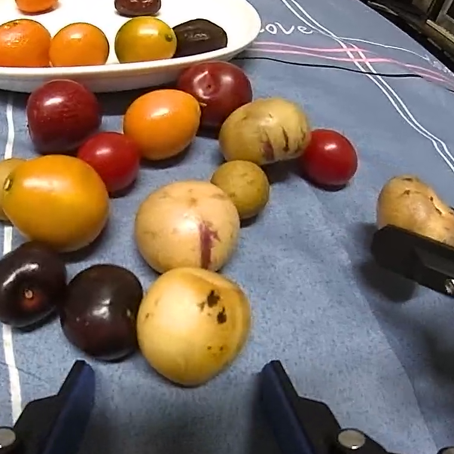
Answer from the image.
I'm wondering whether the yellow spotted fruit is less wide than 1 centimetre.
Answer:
No
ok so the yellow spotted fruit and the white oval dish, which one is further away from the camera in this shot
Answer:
The white oval dish
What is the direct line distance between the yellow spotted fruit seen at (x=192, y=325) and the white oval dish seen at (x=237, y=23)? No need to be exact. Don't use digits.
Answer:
Twenty-six centimetres
